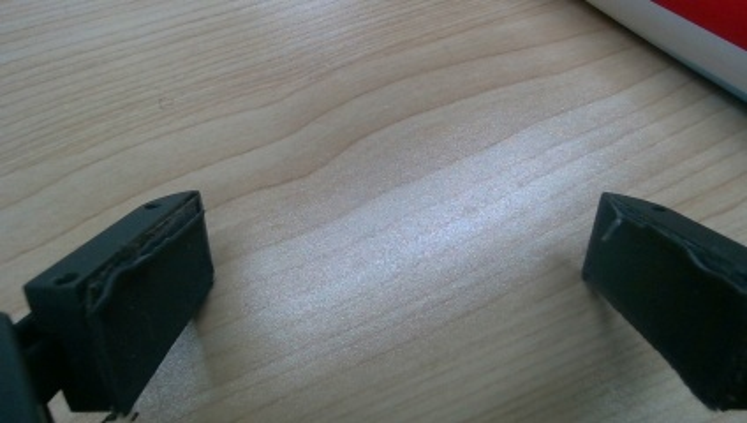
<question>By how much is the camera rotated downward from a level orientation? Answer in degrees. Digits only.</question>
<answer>68</answer>
